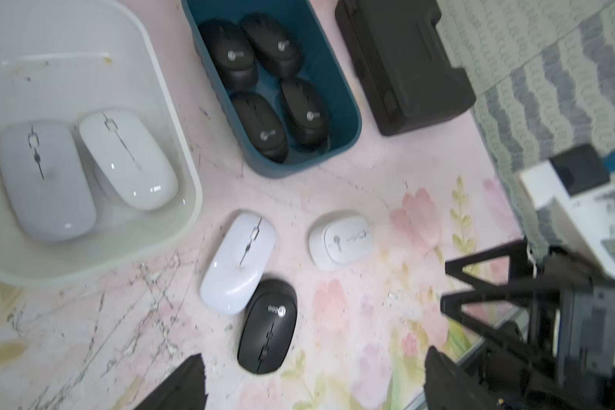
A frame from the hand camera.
Relative to where the gripper currently aims, the teal storage box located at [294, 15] lies 3.0 centimetres left and 17.1 centimetres up.
To be level with the black mouse located at [271, 310], the gripper must still advance 15.3 centimetres.
The glossy white oval computer mouse located at [42, 171] sits 23.6 centimetres from the camera.
